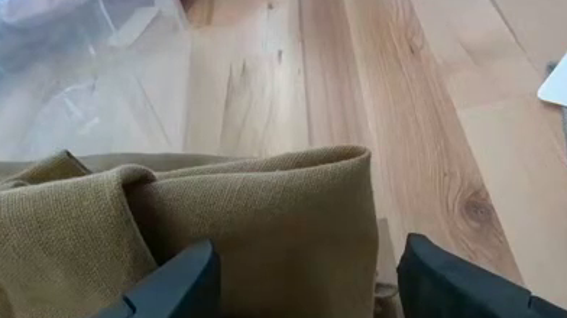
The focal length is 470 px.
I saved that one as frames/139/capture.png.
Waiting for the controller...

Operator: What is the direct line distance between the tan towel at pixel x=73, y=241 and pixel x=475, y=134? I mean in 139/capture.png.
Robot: ~18.4 centimeters
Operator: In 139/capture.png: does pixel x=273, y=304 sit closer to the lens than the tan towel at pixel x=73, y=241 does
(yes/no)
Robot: no
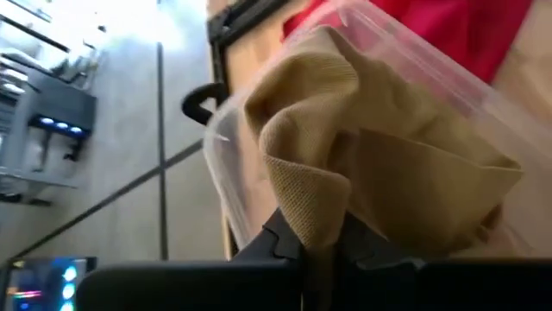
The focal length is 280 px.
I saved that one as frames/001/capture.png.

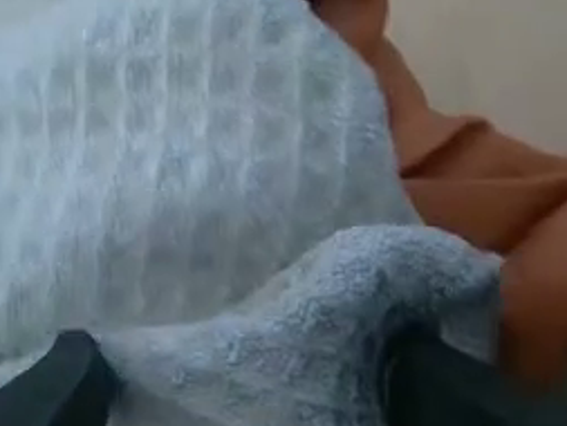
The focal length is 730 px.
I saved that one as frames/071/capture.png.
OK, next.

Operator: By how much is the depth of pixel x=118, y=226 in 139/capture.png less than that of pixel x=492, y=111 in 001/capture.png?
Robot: 18.0 centimeters
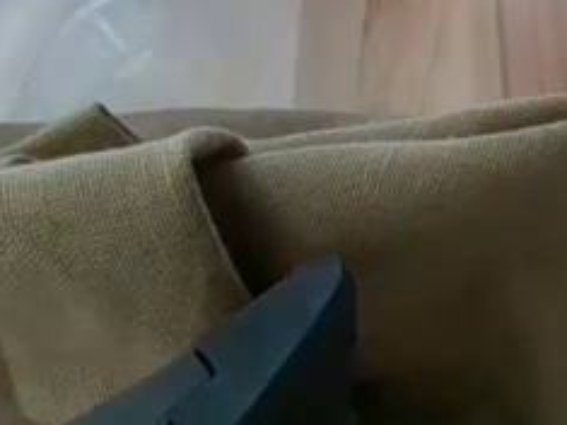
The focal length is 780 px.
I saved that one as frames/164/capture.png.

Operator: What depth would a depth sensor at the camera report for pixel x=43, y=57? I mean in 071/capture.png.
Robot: ~13.4 centimeters
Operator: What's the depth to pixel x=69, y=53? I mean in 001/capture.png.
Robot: ~318.9 centimeters
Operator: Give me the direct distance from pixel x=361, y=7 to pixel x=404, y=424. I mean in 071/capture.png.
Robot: ~8.2 centimeters
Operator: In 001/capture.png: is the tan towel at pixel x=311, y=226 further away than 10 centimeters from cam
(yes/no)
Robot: no
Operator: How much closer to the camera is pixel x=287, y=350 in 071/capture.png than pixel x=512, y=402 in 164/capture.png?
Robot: 5.0 centimeters
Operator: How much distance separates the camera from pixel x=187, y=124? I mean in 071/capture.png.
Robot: ~12.3 centimeters
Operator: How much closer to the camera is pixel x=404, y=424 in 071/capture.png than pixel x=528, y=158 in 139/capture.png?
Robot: 10.7 centimeters
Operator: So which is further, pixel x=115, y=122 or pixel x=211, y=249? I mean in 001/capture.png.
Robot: pixel x=115, y=122
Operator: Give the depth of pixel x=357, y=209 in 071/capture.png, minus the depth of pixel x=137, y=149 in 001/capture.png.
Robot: -220.0 centimeters
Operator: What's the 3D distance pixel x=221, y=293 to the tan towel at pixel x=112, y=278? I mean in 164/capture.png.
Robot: ~1.7 centimeters
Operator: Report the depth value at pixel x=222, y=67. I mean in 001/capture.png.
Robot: ~56.0 centimeters
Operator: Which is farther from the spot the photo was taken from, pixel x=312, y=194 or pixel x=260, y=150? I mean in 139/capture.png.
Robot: pixel x=260, y=150
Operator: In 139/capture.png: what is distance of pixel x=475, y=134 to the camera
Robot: ~22.5 centimeters
